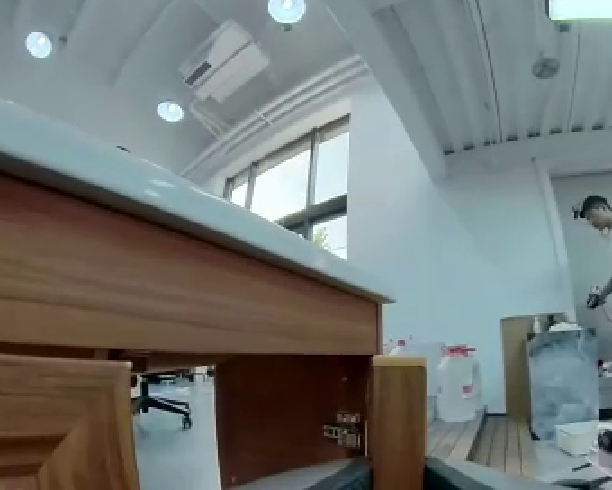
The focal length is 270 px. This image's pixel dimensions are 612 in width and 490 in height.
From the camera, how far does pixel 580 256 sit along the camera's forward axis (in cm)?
178.8

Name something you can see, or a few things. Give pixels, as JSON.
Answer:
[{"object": "open door", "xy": [396, 436]}]

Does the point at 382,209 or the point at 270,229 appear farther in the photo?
the point at 382,209

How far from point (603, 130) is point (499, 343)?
2.639 meters

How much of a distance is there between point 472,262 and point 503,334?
0.801 m

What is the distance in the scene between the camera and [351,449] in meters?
0.294

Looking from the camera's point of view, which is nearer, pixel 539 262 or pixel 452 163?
pixel 539 262

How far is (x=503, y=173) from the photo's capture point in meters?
2.507

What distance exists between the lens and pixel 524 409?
1.532 meters

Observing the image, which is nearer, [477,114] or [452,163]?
[477,114]

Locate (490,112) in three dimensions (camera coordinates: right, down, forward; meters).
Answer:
(1.646, -1.412, 2.261)

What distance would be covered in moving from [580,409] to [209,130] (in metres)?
7.515

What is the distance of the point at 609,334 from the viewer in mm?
1348

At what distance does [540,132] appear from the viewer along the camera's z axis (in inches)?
87.73

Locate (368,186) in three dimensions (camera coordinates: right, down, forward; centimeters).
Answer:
(78.3, -79.2, 364.1)

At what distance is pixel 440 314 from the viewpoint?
2.428m

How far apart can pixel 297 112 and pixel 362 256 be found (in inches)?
134.74

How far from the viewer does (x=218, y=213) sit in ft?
0.591
